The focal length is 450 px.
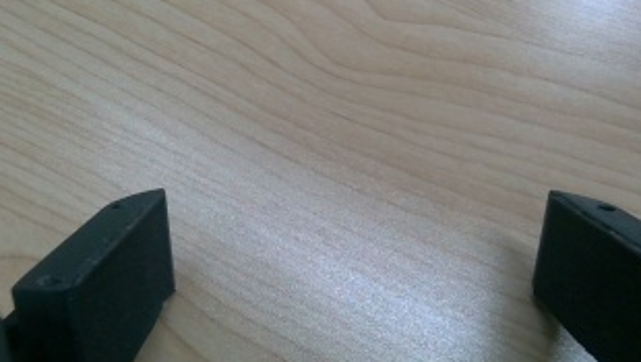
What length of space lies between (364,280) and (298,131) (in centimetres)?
4.4

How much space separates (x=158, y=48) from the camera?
0.445ft

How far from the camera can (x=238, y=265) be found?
0.337ft

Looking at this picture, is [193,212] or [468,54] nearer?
[193,212]

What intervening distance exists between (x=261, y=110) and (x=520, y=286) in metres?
0.078

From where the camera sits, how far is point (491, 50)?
13.7 cm

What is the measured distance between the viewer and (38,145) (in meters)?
0.118

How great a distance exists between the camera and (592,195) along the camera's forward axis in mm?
113

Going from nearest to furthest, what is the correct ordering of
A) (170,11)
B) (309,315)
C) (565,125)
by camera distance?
1. (309,315)
2. (565,125)
3. (170,11)

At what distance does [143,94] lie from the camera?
127 millimetres

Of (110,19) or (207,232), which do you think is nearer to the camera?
(207,232)

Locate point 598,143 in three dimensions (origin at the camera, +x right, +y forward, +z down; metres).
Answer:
(0.074, 0.121, -0.010)

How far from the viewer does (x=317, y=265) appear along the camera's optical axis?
0.103 meters

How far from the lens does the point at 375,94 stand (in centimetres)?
12.8

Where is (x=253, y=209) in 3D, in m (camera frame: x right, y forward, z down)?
(-0.016, 0.110, 0.007)

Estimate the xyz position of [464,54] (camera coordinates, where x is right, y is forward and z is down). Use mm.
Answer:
(43, 136, -38)

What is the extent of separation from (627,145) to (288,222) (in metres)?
0.092

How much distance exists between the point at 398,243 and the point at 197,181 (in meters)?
0.052

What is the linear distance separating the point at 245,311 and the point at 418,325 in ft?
0.124

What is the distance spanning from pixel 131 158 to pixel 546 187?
107 mm

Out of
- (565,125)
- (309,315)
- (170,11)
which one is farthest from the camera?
(170,11)

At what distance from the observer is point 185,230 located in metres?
0.107

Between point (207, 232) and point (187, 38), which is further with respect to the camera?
point (187, 38)
